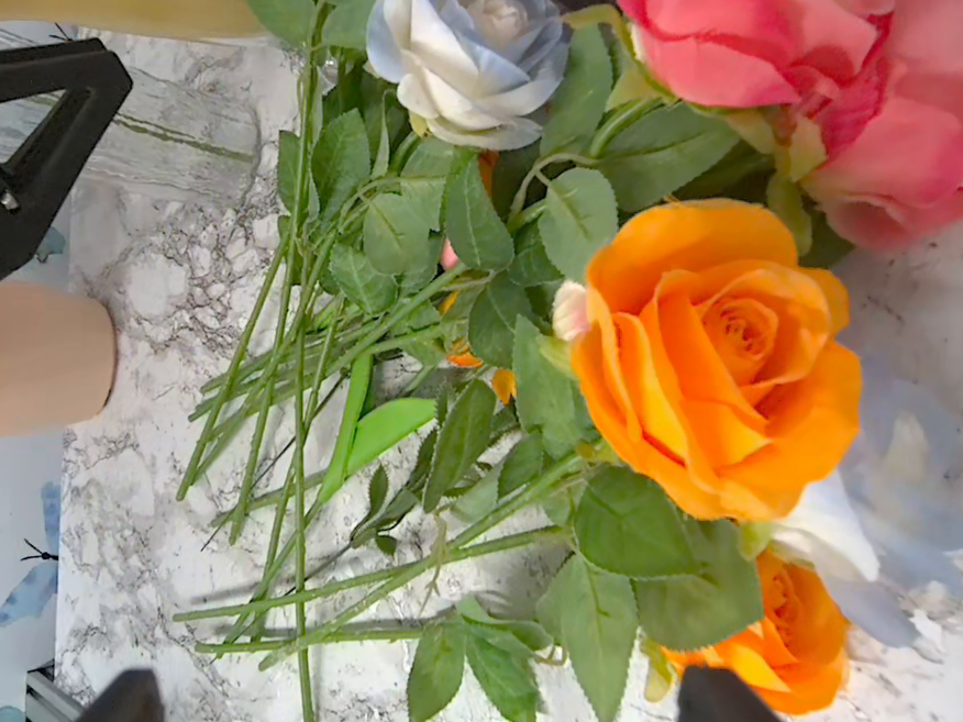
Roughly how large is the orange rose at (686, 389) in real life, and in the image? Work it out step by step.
Physical span ≈ 6.7 cm
Edge pixels: (619, 454), (810, 269)
Span in pixels = √((810 - 619)² + (454 - 269)²) = 266 px
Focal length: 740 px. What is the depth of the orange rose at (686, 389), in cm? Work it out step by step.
Distance = focal length × physical span / span in pixels = 740 × 6.7 / 266 = 18.6 cm
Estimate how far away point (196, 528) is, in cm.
55.4
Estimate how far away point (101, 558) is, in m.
0.673
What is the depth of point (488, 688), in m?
0.330
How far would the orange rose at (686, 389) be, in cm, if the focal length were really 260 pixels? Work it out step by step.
Distance = focal length × physical span / span in pixels = 260 × 6.7 / 266 = 6.5 cm
